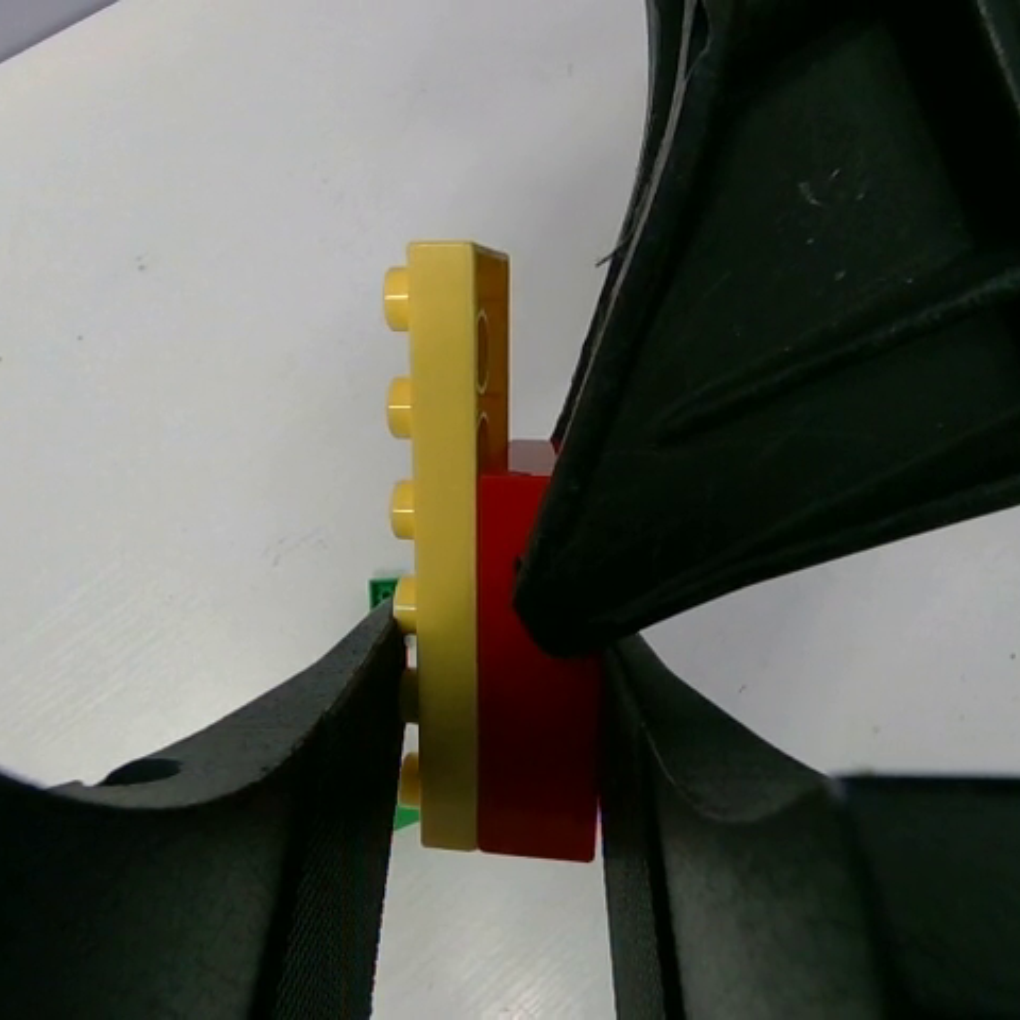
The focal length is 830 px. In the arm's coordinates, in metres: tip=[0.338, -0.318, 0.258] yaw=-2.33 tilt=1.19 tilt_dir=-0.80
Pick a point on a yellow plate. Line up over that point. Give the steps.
Yellow plate: pixel (443, 532)
Spot straight below the gripper: (501, 613)
Error right in the picture ≈ -0.010 m
Error up in the picture ≈ 0.007 m
Picture right, in the arm's axes = (cos(yaw), sin(yaw)) = (cos(-2.33), sin(-2.33)) = (-0.688, -0.725)
Picture up, in the arm's axes = (-sin(yaw), cos(yaw)) = (0.725, -0.688)
Move = error right * picture right + error up * picture up = -0.010 * (-0.688, -0.725) + 0.007 * (0.725, -0.688) = (0.012, 0.002) m
New position = tip + move = (0.338, -0.318) + (0.012, 0.002) = (0.350, -0.316) m
Length of the move = sqrt(0.012^2 + 0.002^2) = 0.012 m
Lined up already (within 0.02 m)? 0.012 < 0.02, so yes
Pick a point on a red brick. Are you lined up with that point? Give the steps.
Red brick: pixel (538, 659)
Spot straight below the gripper: (501, 613)
Error right in the picture ≈ 0.005 m
Error up in the picture ≈ -0.011 m
Picture right, in the arm's axes = (cos(yaw), sin(yaw)) = (cos(-2.33), sin(-2.33)) = (-0.688, -0.725)
Picture up, in the arm's axes = (-sin(yaw), cos(yaw)) = (0.725, -0.688)
Move = error right * picture right + error up * picture up = 0.005 * (-0.688, -0.725) + (-0.011) * (0.725, -0.688) = (-0.011, 0.004) m
New position = tip + move = (0.338, -0.318) + (-0.011, 0.004) = (0.327, -0.314) m
Length of the move = sqrt((-0.011)^2 + 0.004^2) = 0.012 m
Lined up (within 0.02 m)? 0.012 < 0.02, so yes
